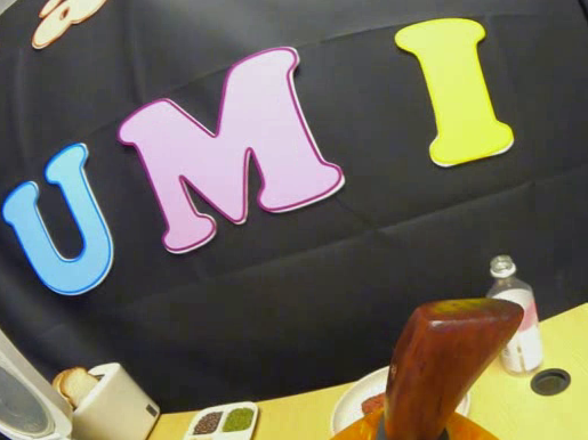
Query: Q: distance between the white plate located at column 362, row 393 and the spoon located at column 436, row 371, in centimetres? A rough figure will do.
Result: 52 centimetres
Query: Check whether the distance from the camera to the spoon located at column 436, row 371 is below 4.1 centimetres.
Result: nope
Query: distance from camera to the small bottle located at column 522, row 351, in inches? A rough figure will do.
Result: 15 inches
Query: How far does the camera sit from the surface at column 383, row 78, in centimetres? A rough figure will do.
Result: 59 centimetres
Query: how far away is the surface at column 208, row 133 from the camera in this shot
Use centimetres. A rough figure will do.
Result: 64 centimetres
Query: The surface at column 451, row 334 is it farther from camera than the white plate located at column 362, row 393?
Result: nope
